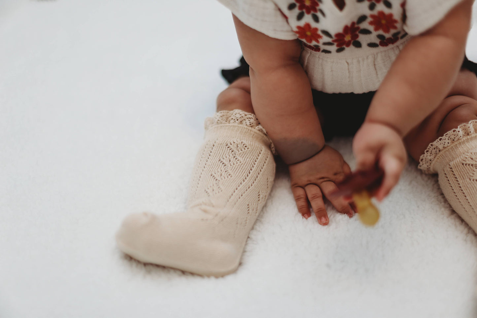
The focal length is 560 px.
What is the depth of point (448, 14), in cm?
48.2
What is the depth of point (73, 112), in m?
0.735
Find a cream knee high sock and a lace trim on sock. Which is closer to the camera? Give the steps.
Cream knee high sock: at (210, 203), depth ≈ 55.9 cm
Lace trim on sock: at (237, 120), depth ≈ 61.6 cm
Compare the depths: 55.9 < 61.6
Closer: cream knee high sock
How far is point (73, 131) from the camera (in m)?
0.704
